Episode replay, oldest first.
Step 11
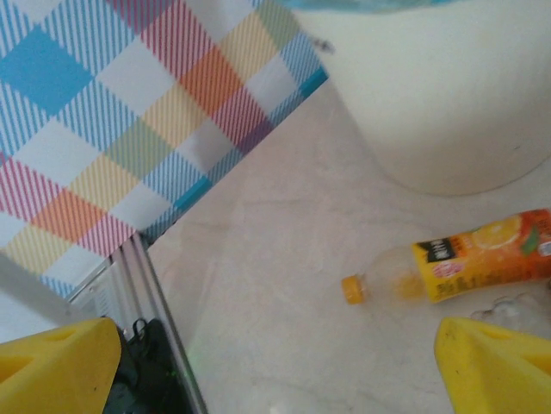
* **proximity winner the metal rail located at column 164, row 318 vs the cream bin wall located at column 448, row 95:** the cream bin wall
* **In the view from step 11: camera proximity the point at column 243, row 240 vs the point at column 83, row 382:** the point at column 83, row 382
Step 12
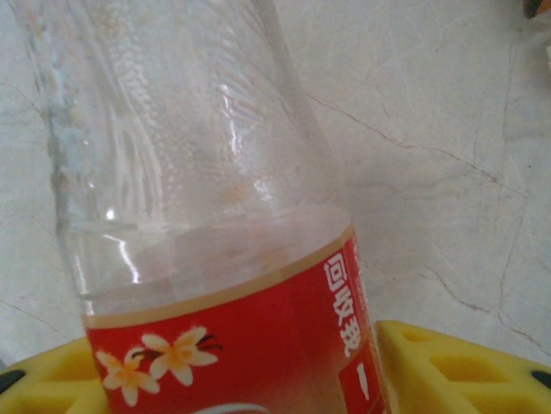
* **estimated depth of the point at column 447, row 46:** 0.136 metres
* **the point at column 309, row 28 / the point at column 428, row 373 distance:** 0.142 metres
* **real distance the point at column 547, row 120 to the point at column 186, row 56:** 0.156 metres
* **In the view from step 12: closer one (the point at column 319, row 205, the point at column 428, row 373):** the point at column 428, row 373
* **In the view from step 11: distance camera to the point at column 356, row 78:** 0.289 metres
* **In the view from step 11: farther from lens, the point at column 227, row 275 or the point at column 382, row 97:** the point at column 227, row 275
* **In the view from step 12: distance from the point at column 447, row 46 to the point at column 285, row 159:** 0.081 metres
